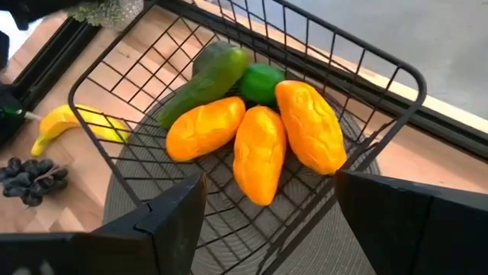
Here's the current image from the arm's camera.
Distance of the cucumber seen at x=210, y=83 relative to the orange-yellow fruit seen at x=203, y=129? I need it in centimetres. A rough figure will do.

approximately 6cm

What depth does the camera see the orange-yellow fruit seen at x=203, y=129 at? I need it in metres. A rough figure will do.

approximately 0.30m

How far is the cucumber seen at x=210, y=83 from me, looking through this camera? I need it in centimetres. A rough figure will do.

approximately 32cm

